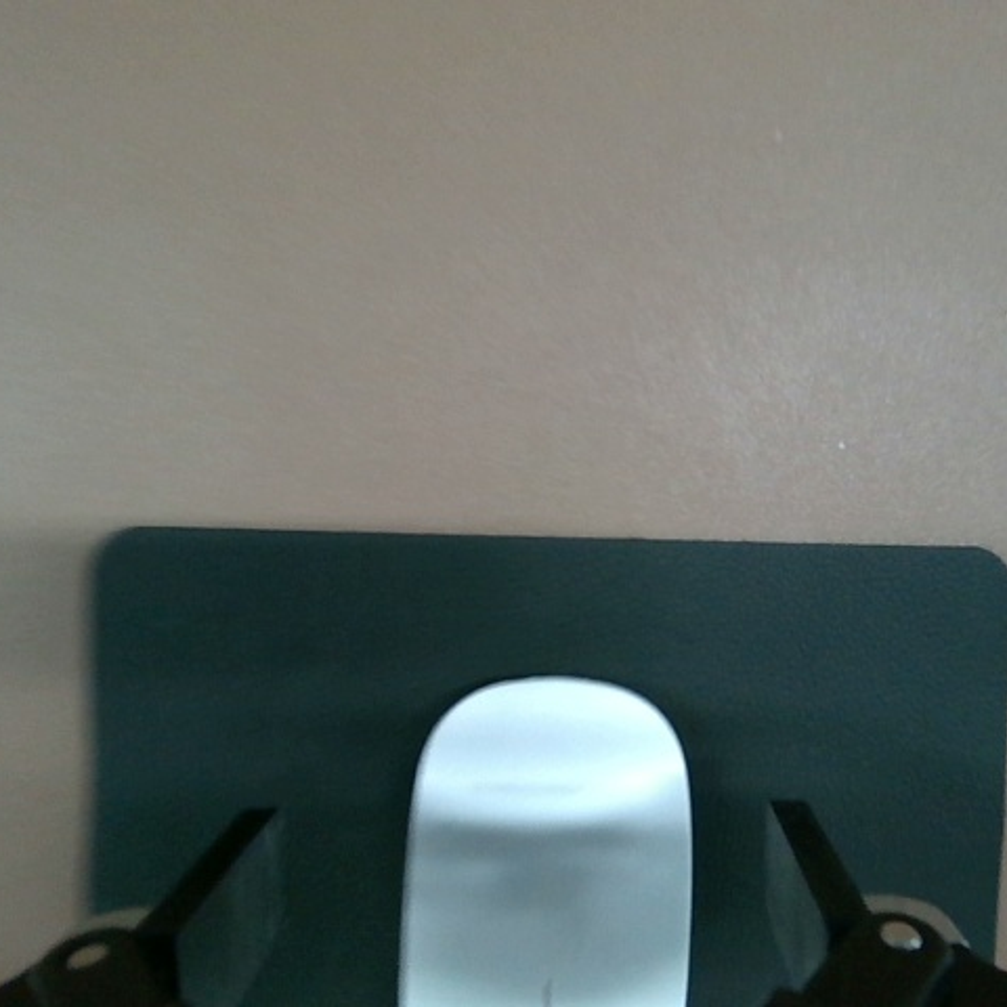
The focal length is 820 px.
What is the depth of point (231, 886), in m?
0.127
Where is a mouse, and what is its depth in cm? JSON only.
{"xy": [544, 840], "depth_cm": 16.9}
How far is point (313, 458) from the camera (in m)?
0.176
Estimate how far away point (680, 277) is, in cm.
17.9
